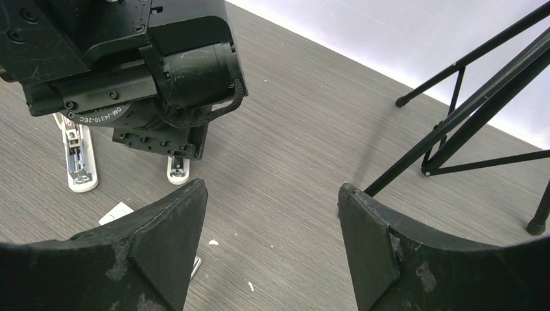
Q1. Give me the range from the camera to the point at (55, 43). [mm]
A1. 133 millimetres

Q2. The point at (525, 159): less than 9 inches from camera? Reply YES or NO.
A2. NO

